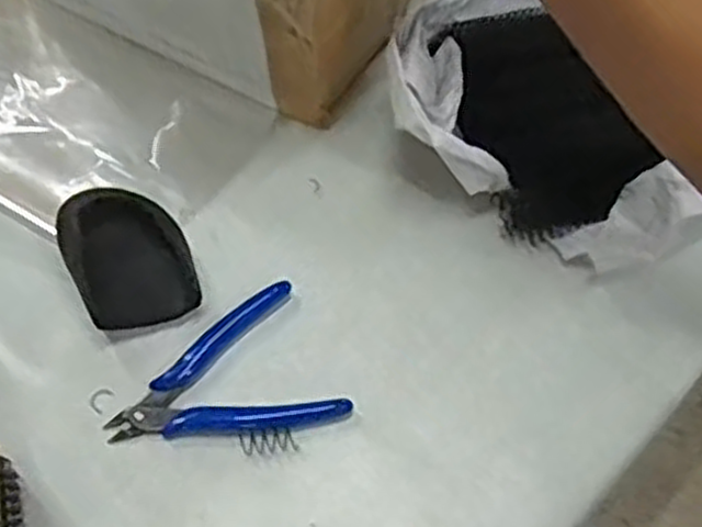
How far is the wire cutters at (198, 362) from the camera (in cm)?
44.1
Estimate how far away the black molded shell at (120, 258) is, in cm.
46.7
